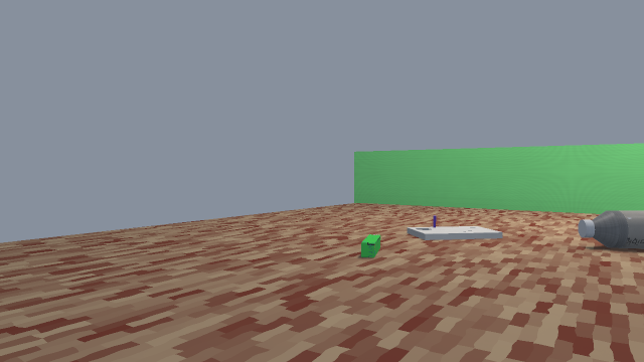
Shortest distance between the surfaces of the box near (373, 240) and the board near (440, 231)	128 millimeters
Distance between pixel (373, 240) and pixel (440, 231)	233 millimeters
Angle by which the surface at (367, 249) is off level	90 degrees
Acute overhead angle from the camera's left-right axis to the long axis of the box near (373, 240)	77 degrees
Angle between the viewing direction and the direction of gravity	89 degrees
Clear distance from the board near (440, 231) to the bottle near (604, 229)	127 millimeters
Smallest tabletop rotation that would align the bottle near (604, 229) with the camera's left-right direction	6 degrees
